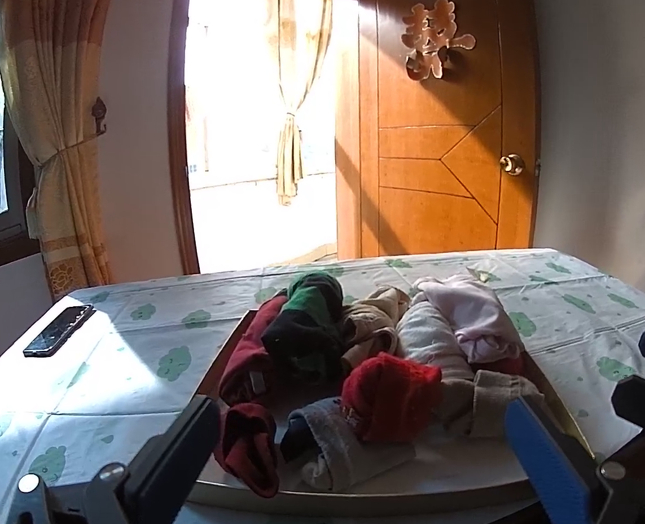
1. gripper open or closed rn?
Open, jaws wide apart
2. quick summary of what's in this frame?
A pile of rolled or folded cloth items sits in a shallow tray on a covered table, with a phone off to the left and an open wooden door behind.
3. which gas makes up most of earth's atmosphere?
Nitrogen
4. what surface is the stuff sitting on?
A table with a patterned white cover
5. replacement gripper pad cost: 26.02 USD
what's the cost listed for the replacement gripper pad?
The replacement gripper pad costs 26.02 USD.
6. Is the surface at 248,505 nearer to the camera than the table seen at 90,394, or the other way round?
The surface at 248,505
